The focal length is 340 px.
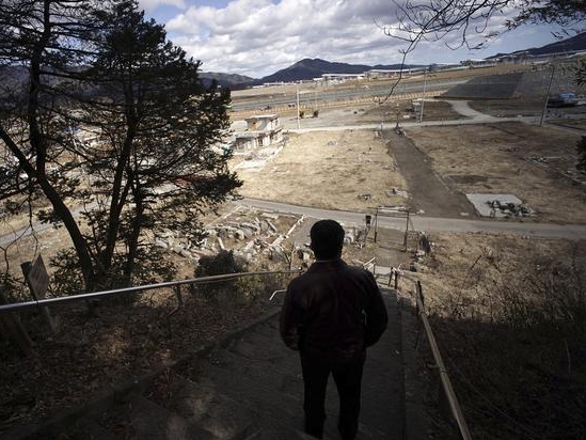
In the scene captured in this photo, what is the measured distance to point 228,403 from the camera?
3.16 metres

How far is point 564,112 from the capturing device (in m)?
47.8

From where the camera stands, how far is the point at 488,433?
9.90 ft

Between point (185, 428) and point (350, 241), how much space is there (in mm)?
16057

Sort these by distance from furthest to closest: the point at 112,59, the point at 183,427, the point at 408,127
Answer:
the point at 408,127 → the point at 112,59 → the point at 183,427

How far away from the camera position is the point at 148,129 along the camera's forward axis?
7.72 meters

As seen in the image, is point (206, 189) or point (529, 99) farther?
point (529, 99)

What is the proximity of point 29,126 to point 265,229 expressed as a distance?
14.3 metres

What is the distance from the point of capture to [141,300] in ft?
22.3

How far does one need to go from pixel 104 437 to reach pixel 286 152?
39.2 metres

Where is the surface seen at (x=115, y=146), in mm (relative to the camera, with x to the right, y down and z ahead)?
(-4210, -1739, 7682)

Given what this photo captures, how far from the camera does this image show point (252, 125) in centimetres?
4848

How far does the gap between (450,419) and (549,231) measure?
19489mm

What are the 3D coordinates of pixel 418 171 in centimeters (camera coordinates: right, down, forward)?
(1082, -424, 2958)

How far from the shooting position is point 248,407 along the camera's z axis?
3.15m

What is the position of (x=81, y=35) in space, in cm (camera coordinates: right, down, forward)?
(-410, -357, 616)

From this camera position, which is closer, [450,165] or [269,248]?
[269,248]

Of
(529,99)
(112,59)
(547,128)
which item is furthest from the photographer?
(529,99)

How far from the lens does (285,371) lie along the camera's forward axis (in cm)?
433

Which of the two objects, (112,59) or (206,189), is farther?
(206,189)

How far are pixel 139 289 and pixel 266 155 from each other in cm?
3593

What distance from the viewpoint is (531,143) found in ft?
115

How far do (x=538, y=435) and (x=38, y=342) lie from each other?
4902 mm
